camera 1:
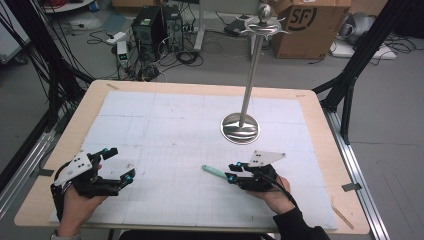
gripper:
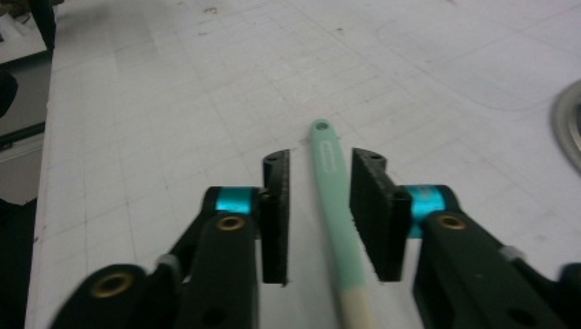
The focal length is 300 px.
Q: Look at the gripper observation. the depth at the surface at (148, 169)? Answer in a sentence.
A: The estimated depth of the surface at (148, 169) from the camera is 18.8 cm.
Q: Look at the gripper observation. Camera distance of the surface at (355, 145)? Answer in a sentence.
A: From the lens, the surface at (355, 145) is about 18.2 cm away.
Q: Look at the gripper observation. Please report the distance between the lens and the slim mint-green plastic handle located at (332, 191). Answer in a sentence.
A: Looking through the camera, the slim mint-green plastic handle located at (332, 191) is about 15.9 cm away.
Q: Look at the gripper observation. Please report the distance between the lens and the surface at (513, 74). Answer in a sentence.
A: The surface at (513, 74) appears at a camera distance of 20.9 cm.
